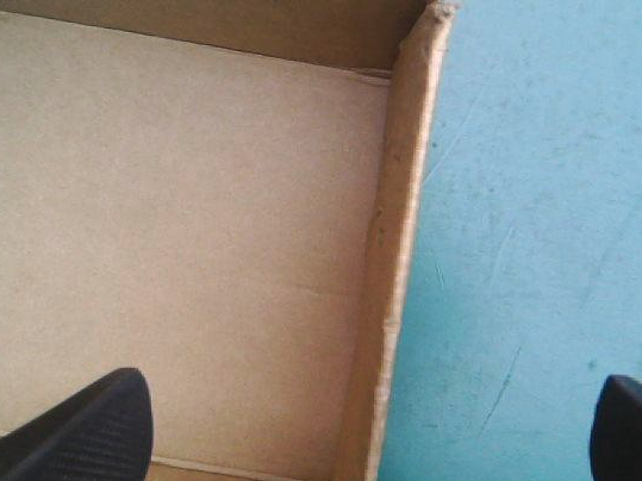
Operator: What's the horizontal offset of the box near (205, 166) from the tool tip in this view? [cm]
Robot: left by 7.0 cm
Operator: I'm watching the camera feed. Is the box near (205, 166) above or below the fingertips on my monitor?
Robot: above
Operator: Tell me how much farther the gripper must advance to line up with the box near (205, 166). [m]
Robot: around 0.144 m
